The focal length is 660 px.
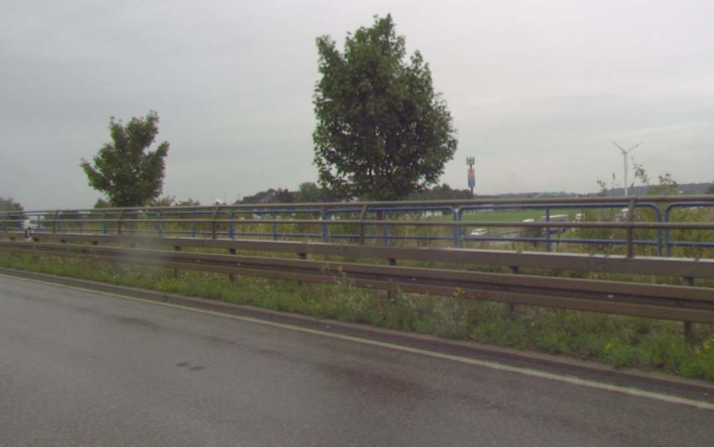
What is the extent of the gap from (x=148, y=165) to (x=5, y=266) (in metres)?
17.9

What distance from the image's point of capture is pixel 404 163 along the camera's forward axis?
18712 millimetres

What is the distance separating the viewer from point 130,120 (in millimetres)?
34763

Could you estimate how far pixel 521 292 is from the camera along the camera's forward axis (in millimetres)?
6802

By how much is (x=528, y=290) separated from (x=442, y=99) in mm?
12467

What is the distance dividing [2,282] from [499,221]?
40.0 ft

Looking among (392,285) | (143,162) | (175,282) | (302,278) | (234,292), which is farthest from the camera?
(143,162)

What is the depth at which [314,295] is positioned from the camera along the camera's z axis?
31.8 ft

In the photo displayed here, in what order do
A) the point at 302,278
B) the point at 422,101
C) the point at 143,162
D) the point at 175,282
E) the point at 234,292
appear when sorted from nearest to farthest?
the point at 302,278, the point at 234,292, the point at 175,282, the point at 422,101, the point at 143,162

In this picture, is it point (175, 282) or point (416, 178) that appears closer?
point (175, 282)

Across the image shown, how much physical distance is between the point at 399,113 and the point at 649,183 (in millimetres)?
8873

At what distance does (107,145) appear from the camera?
113 feet

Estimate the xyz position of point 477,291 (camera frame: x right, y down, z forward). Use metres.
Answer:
(1.34, 0.73, 7.27)

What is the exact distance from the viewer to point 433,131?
1826 centimetres

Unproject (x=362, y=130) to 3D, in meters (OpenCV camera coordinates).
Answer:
(0.17, -2.44, 17.97)

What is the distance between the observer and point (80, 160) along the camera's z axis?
35.5 metres

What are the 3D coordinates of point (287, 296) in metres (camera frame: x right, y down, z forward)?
(-0.99, 1.03, 9.90)

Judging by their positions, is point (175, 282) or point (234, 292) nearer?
point (234, 292)

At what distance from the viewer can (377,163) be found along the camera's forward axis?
61.4 ft

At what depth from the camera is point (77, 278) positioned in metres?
14.8

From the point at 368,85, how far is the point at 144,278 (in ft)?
24.5

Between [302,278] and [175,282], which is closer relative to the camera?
[302,278]

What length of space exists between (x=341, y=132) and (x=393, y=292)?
1185 centimetres
